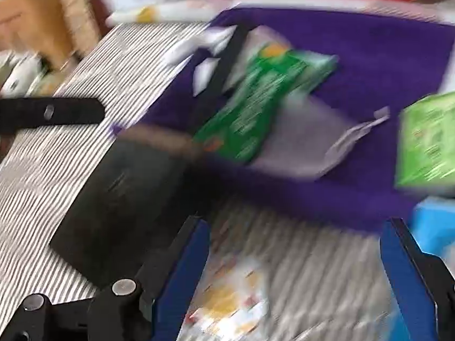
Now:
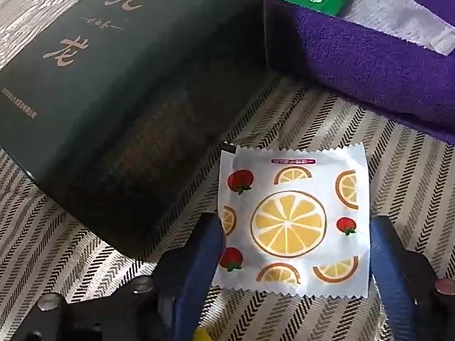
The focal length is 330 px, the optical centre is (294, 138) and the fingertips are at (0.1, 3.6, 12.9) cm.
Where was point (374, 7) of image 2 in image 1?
[287, 128]
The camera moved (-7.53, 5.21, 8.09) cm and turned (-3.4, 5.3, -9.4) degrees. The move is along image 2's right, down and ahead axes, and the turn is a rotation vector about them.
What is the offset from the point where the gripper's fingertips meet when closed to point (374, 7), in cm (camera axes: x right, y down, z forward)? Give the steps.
In image 1: (287, 128)
Lens distortion: large, but it mostly cancels out here
Corrected for the turn = (287, 128) rotated by (3.4, -5.3, 9.4) degrees = (260, 105)
Shift in x = 260 − 374 = -114 px
Pixels from centre = 260 − 294 = -34 px
Depth = (focal length × move right − pixels from centre × move ahead) / shift = (330 × (-7.53) − (-34) × 8.09) / (-114) = (-2484.9 − (-275.06)) / (-114) = -2209.84 / (-114) = 19.4 cm
Right of the camera ≈ 5.1 cm
Down from the camera ≈ -8.3 cm
Offset = (right, down, depth) − fingertips = (5.1, -8.3, 19.4) − (0.1, 3.6, 12.9) = (5.0, -11.9, 6.5) cm
Between the fingers? no
